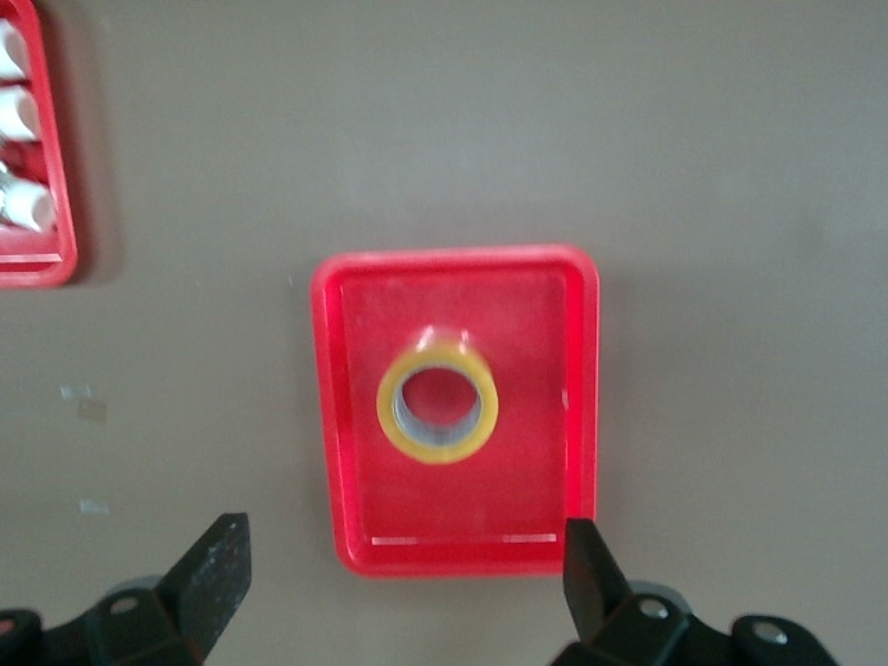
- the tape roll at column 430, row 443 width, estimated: 11 cm
